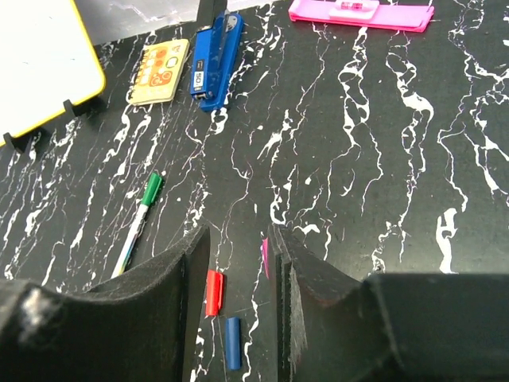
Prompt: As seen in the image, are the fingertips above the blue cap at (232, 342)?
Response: yes

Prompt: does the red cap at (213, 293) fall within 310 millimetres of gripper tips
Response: yes

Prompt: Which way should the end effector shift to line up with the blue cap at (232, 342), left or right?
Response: left

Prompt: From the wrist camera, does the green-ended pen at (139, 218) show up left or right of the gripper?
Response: left

